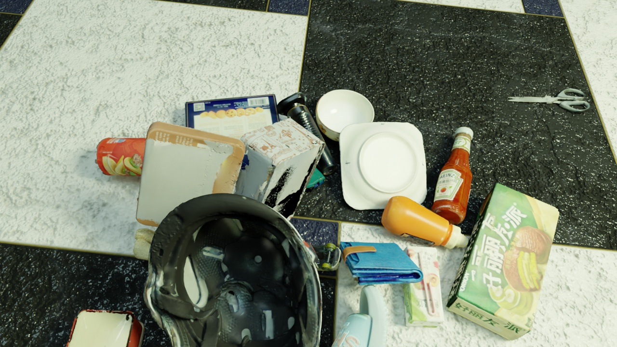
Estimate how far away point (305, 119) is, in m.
0.810
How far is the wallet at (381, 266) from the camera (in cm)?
68.9
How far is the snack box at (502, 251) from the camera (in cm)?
73.2
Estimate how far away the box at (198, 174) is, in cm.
67.3
